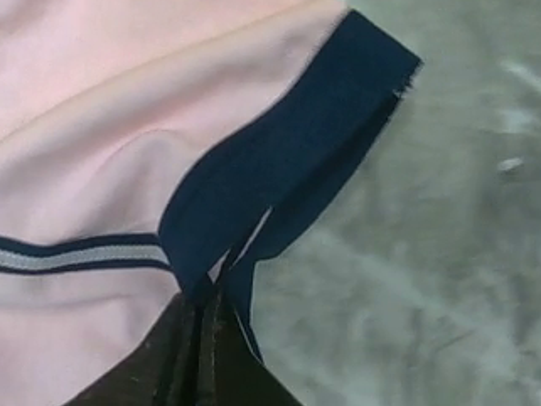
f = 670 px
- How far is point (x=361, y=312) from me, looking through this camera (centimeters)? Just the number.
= 15.5
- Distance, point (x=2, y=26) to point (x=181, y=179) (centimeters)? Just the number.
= 4.9
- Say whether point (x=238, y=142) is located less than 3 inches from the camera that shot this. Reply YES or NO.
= NO.
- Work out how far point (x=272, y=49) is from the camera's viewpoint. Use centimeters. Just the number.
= 13.9
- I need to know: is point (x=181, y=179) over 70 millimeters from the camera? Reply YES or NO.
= YES.
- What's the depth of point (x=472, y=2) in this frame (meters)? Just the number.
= 0.146
